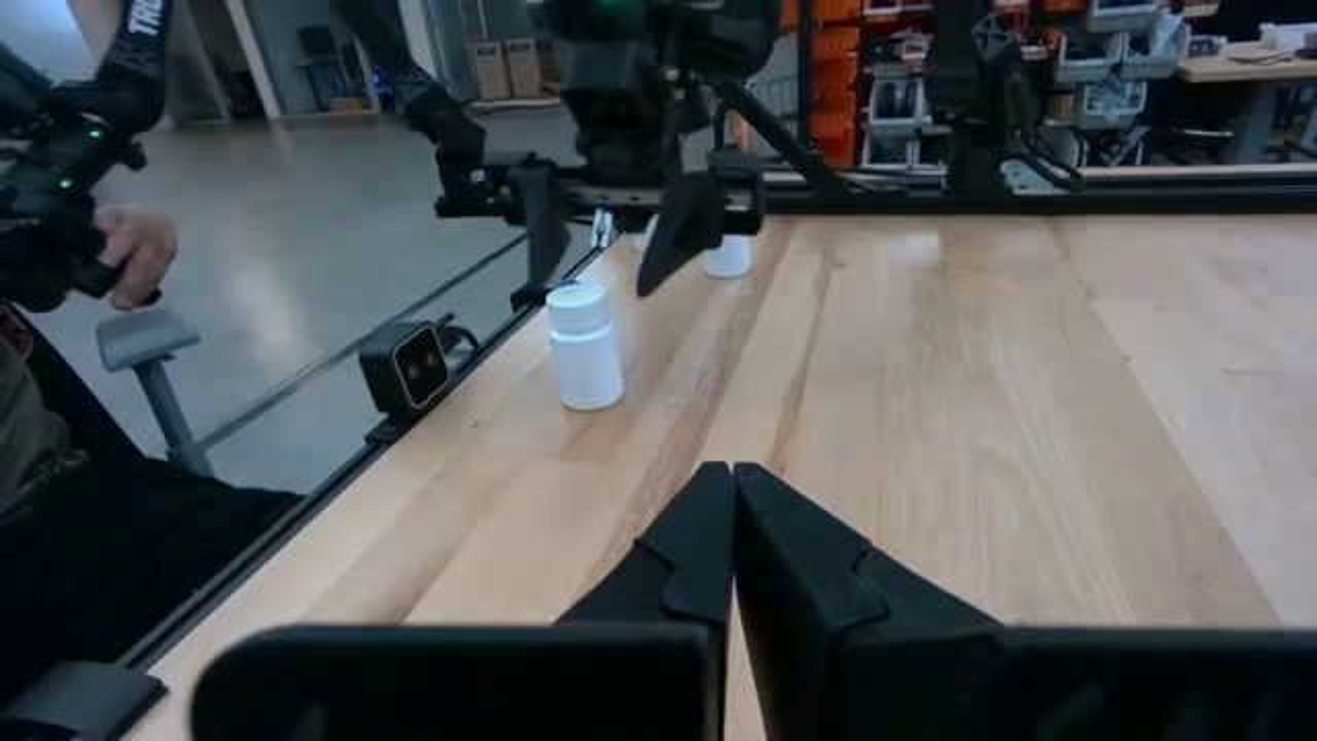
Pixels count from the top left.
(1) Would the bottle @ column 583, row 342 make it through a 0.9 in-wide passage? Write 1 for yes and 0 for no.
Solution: 0
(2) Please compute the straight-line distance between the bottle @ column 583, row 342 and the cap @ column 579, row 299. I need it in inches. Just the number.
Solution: 1
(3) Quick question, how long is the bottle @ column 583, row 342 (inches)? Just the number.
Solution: 3
